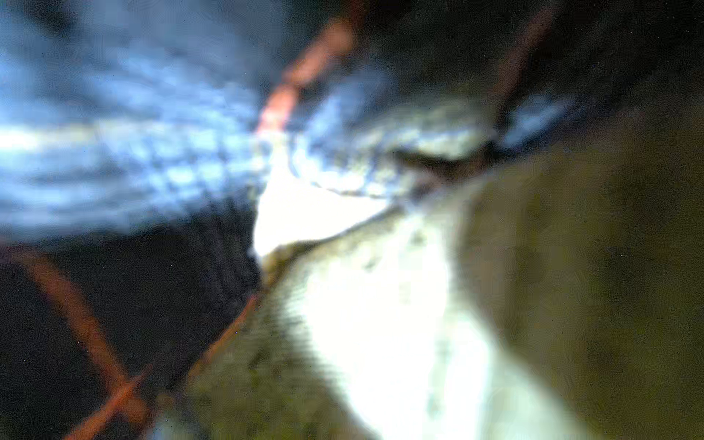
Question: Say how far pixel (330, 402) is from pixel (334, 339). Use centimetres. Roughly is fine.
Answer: They're about 2 cm apart.

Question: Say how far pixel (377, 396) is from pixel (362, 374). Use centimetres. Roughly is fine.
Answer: They're about 3 cm apart.

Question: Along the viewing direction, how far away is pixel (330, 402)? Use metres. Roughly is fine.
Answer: Around 0.07 m.

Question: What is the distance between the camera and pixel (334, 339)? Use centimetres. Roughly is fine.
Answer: 9 cm, roughly.

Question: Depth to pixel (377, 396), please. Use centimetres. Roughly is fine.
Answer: Estimated at 7 cm.

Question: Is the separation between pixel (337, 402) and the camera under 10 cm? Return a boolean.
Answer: True

